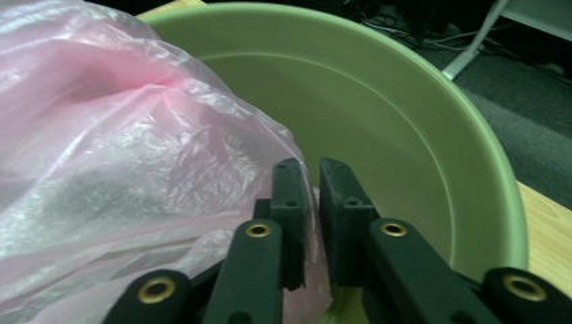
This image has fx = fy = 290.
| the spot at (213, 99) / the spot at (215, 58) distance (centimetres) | 9 |
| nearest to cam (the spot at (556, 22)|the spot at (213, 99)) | spot at (213, 99) |
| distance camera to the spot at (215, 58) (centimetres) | 19 |
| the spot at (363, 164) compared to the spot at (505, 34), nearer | spot at (363, 164) |
